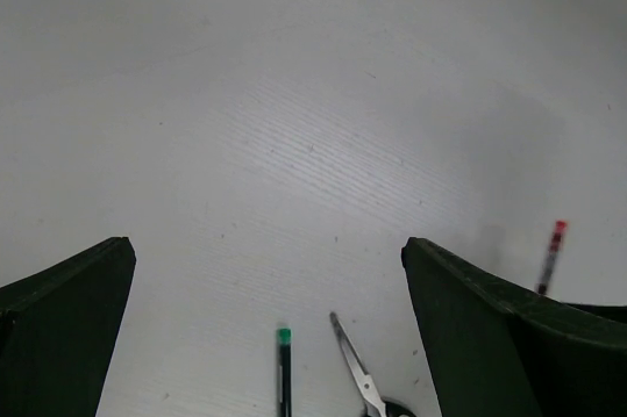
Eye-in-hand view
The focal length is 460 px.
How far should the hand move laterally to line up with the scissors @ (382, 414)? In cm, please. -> right 9.0
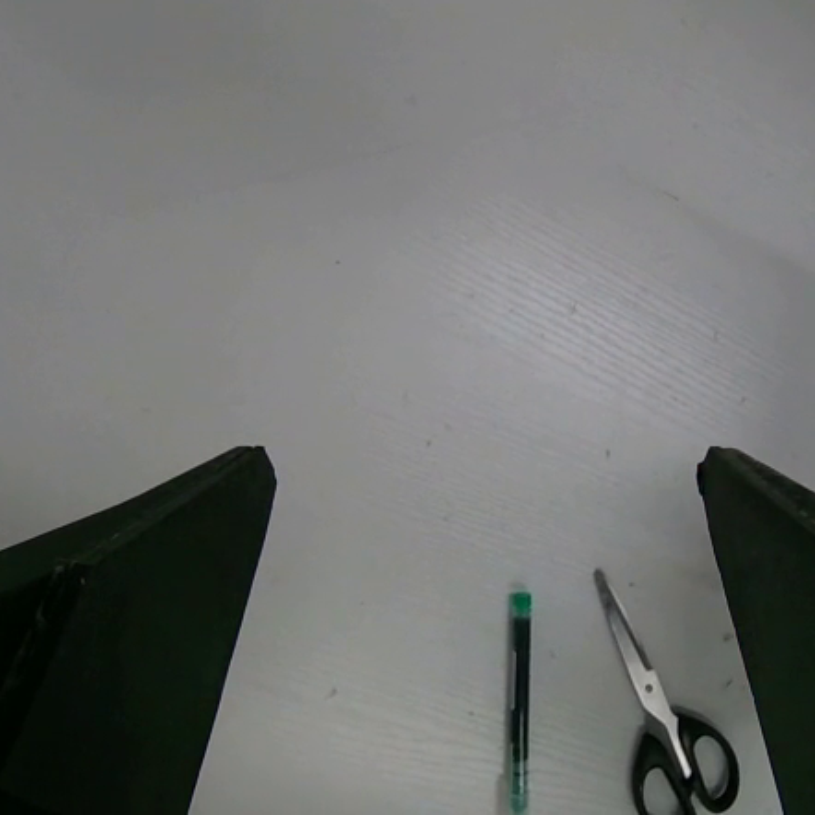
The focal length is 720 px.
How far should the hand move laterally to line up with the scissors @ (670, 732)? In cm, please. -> right 9.2
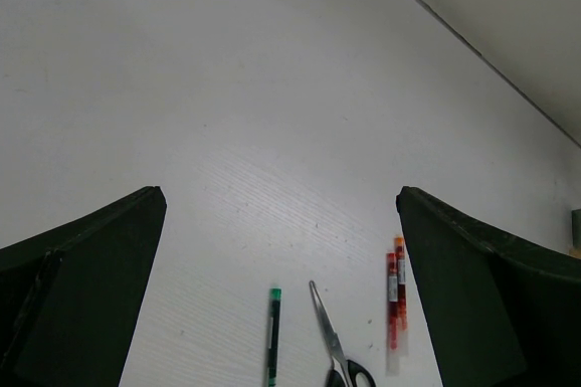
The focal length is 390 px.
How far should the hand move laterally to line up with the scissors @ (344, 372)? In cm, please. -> right 5.8
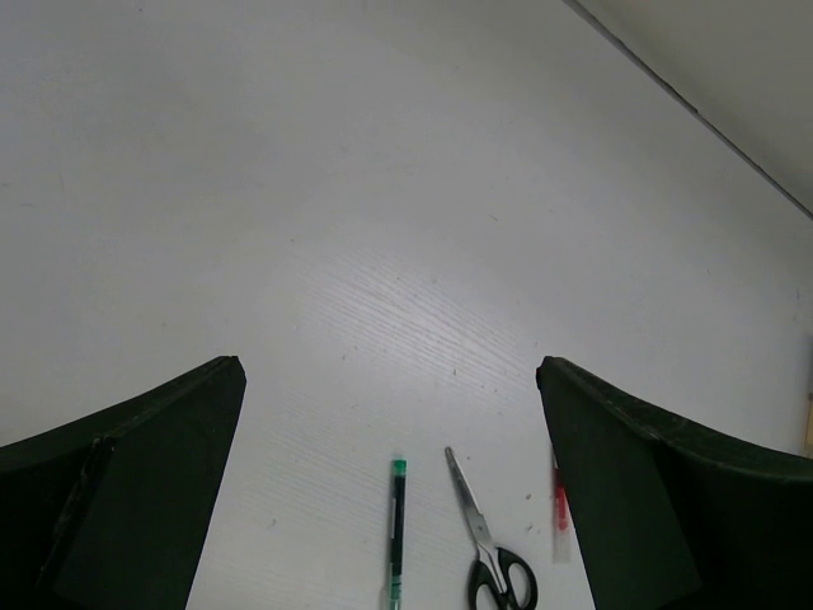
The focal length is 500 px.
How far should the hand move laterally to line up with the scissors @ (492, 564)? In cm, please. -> right 7.4
